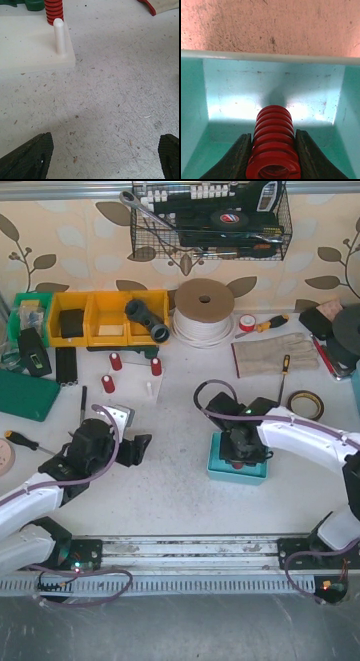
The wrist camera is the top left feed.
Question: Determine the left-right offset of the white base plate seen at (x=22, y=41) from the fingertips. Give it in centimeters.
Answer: left by 14.2 centimeters

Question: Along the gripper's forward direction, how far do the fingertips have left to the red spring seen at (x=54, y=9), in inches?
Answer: about 7.8 inches

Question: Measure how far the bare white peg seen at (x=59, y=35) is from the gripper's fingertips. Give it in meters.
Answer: about 0.163 meters

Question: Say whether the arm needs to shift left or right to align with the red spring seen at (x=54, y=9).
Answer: left

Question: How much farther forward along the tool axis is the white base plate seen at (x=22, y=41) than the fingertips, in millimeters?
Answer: about 178 millimeters

